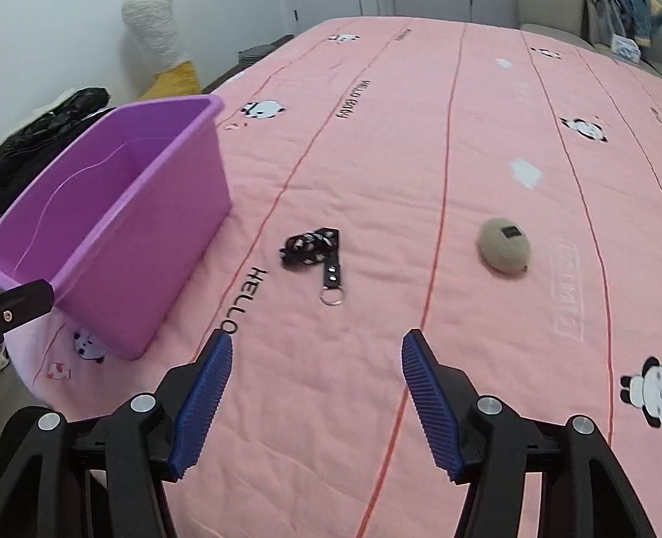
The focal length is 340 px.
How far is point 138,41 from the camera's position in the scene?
124.6 centimetres

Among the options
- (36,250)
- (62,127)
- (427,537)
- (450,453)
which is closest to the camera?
(450,453)

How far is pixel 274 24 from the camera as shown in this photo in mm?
2496

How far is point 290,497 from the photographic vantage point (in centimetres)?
26.8

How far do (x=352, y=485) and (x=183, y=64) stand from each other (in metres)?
1.929

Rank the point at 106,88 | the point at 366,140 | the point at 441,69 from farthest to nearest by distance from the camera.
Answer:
the point at 106,88, the point at 441,69, the point at 366,140

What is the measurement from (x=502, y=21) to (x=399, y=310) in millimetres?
2155

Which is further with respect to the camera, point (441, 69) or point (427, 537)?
point (441, 69)

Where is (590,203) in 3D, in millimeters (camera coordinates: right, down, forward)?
(435, -104, 437)

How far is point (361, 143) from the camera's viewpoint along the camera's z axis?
586 mm

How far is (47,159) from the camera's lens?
832mm

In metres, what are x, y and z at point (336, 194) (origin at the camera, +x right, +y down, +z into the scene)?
(0.008, -0.113, 0.510)

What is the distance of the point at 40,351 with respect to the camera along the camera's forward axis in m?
0.377

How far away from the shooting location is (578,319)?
0.331 m

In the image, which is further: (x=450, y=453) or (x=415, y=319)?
(x=415, y=319)

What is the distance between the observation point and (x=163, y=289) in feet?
1.288

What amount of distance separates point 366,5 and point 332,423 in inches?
120.54

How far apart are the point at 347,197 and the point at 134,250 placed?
31.1 cm

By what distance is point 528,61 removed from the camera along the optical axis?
80.5cm

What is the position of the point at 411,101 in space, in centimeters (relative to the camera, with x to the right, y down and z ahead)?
(18.0, -36.6, 67.0)

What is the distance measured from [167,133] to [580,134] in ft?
2.671

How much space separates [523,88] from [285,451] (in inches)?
36.58

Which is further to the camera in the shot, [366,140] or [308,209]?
[366,140]
